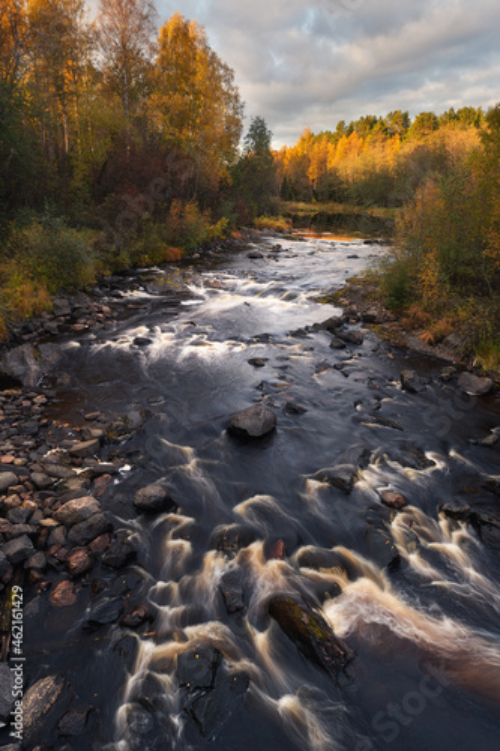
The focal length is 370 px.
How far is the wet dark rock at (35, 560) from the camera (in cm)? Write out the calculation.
Edge pixels: (23, 564), (46, 564)
Actual size ≈ 32.3 cm
Size in the image = 46 - 23 = 23 px
Distance = focal length * actual size / size in the image = 370 * 32.3 / 23 = 519.6 cm
